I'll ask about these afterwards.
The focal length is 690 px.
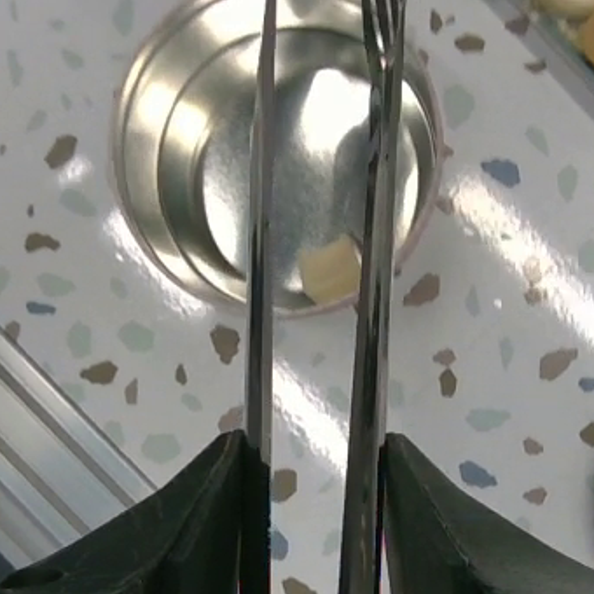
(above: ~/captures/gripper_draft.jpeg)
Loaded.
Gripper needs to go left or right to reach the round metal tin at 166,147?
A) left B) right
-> A) left
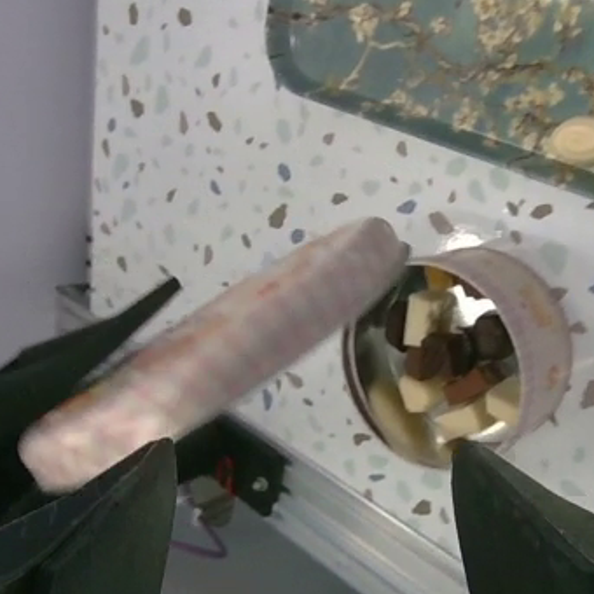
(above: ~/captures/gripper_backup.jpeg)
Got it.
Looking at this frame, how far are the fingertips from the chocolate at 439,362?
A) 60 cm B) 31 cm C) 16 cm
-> B) 31 cm
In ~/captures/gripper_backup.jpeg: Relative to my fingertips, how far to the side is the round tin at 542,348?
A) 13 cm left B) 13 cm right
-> B) 13 cm right
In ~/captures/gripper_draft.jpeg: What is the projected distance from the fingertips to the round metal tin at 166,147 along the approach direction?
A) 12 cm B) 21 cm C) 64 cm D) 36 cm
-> B) 21 cm
